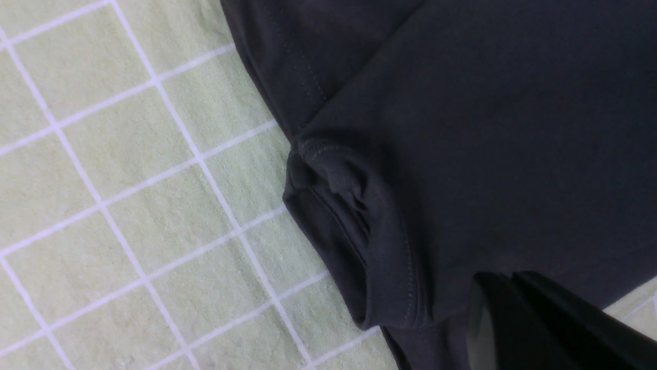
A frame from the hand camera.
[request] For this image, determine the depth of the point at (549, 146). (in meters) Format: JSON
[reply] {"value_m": 0.221}
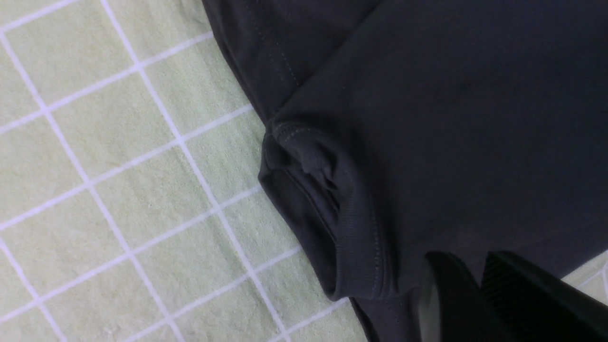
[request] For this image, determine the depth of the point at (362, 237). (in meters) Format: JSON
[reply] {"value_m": 0.191}
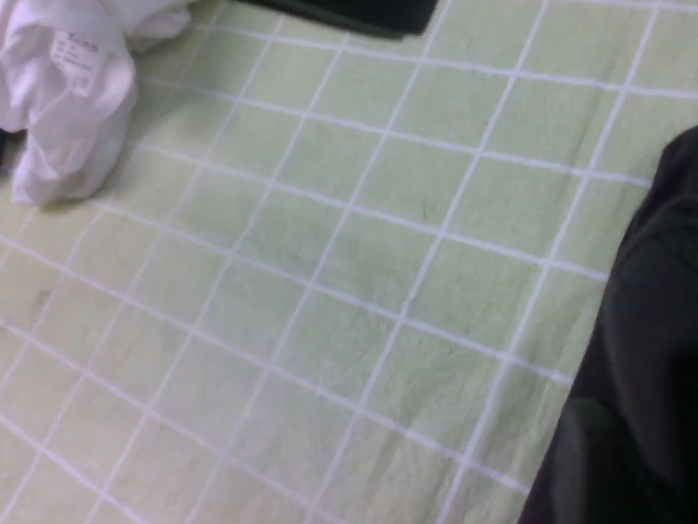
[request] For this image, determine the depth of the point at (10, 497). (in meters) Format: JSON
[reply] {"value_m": 0.338}
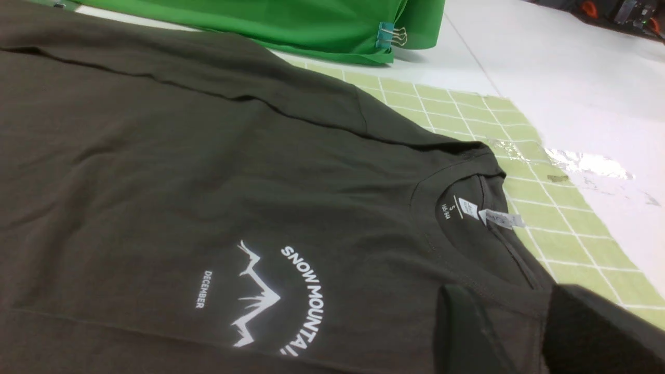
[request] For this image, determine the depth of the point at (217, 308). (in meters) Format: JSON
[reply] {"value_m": 0.268}
